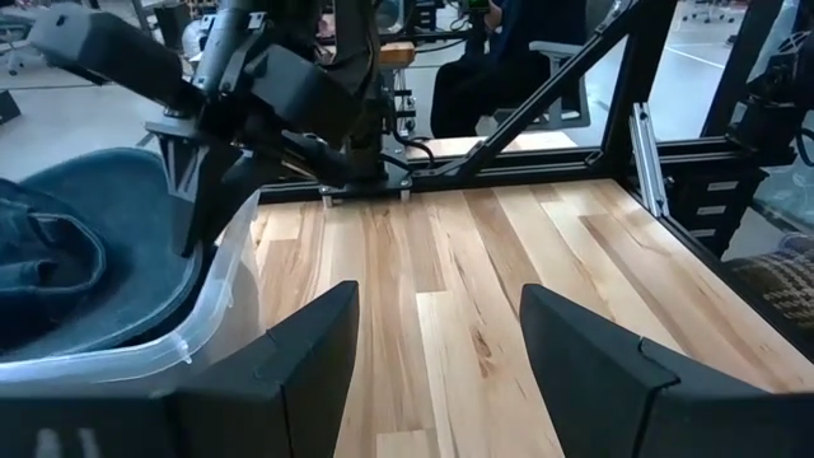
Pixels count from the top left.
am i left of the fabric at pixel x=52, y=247 No.
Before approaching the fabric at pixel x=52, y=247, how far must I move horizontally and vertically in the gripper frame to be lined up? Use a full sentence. To line the gripper up with the fabric at pixel x=52, y=247 in its own frame, it should move 0.251 metres to the left and 0.048 metres down.
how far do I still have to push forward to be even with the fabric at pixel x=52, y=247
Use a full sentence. In the pointing direction, the distance still to close between the jaws and the fabric at pixel x=52, y=247 is 0.157 metres.
